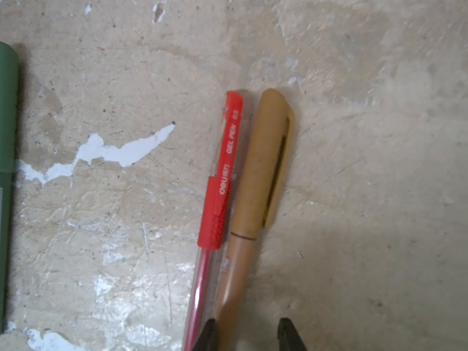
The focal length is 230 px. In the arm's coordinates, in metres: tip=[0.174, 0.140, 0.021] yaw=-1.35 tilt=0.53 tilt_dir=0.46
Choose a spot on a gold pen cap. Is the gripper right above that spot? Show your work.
Gold pen cap: pixel (271, 140)
Going straight down, the gripper lands at: (247, 319)
Gap right in the image ≈ 0.011 m
Gap up in the image ≈ 0.073 m
Image right, in the arm's axes = (cos(yaw), sin(yaw)) = (cos(-1.35), sin(-1.35)) = (0.219, -0.976)
Image up, in the arm's axes = (-sin(yaw), cos(yaw)) = (0.976, 0.219)
Move = gap right × image right + gap up × image up = 0.011 × (0.219, -0.976) + 0.073 × (0.976, 0.219) = (0.074, 0.005) m
Goal = tip + move = (0.174, 0.140) + (0.074, 0.005) = (0.248, 0.145) m
Distance to move = √(0.074² + 0.005²) = 0.074 m
Lined up (within 0.02 m)? 0.074 ≥ 0.02, so no
